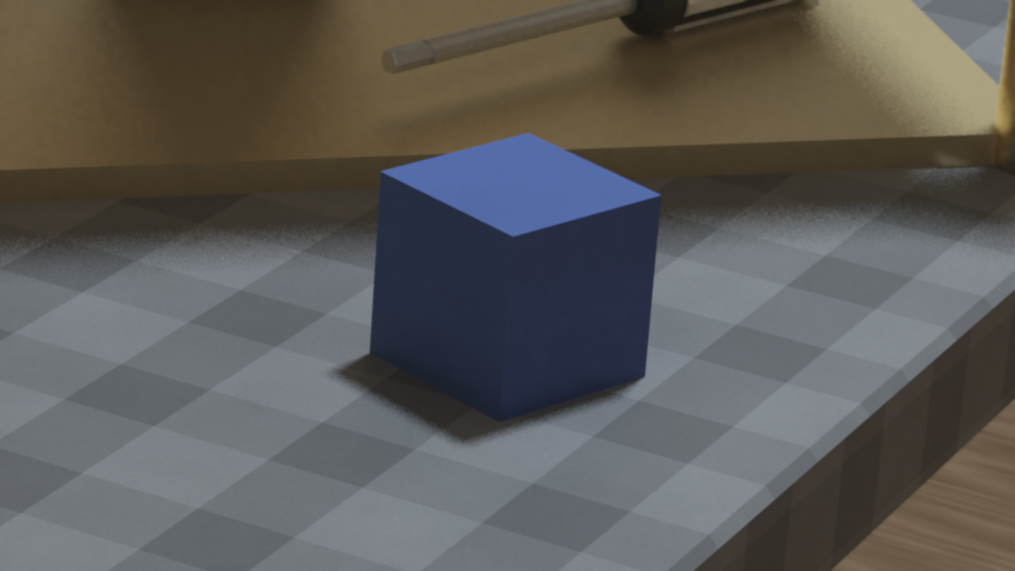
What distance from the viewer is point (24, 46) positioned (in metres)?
0.870

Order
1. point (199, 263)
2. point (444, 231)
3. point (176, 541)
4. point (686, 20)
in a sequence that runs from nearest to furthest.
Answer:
point (176, 541)
point (444, 231)
point (199, 263)
point (686, 20)

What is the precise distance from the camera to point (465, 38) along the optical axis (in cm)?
86.2

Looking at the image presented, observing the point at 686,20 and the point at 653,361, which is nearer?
the point at 653,361

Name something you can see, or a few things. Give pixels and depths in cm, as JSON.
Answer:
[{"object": "cube", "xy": [514, 275], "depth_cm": 72.4}]

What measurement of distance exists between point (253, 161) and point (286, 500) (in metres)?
0.134

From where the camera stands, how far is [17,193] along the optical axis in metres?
0.810

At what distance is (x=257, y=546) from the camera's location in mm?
685

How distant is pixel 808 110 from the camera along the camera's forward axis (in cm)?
86.7

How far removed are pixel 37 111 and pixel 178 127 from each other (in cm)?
2.8

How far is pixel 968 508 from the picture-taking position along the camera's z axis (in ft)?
7.471

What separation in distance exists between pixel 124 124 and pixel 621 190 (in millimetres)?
132

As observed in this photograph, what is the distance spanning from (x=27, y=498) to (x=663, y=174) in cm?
19.4

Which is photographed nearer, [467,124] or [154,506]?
[154,506]

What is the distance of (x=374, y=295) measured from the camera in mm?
753

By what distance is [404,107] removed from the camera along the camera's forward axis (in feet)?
2.797

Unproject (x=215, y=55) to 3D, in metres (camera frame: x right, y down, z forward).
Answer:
(-0.060, -0.047, 0.873)

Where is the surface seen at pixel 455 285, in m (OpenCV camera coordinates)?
(-0.009, 0.000, 0.735)
